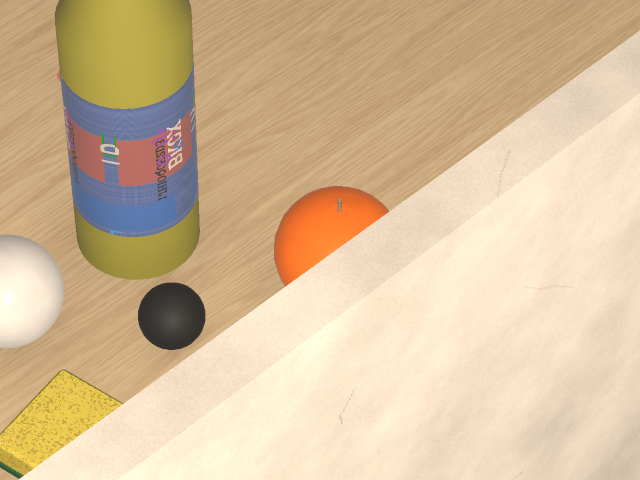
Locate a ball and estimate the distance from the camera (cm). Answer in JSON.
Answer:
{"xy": [171, 316], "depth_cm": 131.4}

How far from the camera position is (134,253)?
4.457 ft

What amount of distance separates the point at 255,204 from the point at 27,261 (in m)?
0.175

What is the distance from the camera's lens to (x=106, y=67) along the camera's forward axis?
1.239 metres

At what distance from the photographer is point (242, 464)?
0.723 m

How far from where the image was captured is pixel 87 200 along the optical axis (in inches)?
52.64

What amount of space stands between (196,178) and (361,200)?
0.102 metres

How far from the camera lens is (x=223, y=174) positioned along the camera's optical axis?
143.4 centimetres

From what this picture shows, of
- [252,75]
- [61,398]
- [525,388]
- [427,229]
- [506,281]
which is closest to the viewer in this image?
[427,229]

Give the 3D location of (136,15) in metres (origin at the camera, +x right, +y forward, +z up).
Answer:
(-0.099, 1.225, 0.121)

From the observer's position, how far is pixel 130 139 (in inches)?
50.48

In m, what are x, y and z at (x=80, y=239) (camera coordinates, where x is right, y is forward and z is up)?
(-0.146, 1.380, 0.000)

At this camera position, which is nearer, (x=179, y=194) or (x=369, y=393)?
(x=369, y=393)

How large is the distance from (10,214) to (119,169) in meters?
0.135

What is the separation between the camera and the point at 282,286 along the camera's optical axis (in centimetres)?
137.6

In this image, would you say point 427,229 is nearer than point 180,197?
Yes

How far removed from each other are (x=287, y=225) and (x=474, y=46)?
0.249 metres

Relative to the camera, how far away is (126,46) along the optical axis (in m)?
1.232
